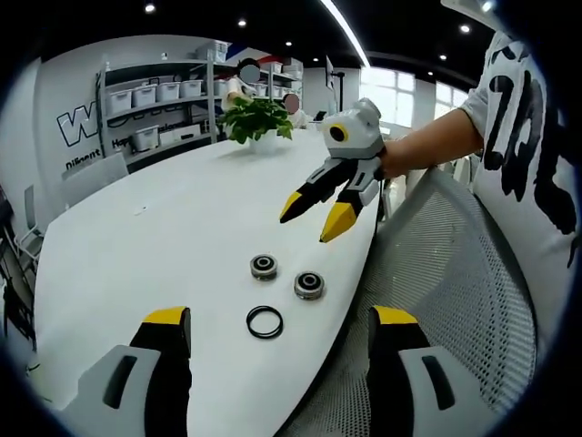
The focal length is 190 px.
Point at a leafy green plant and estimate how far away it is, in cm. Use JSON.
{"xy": [259, 116], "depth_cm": 80.3}
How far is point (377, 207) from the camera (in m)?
0.485
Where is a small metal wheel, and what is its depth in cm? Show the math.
Position in the image: (310, 284)
Endpoints: (294, 285), (324, 285)
Size in the image = 324 − 294 = 30 px
True size ≈ 4.2 cm
Distance = focal length × true size ÷ size in the image = 190 × 4.2 ÷ 30 = 26.6 cm
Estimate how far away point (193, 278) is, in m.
0.280
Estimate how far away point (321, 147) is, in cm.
111.6
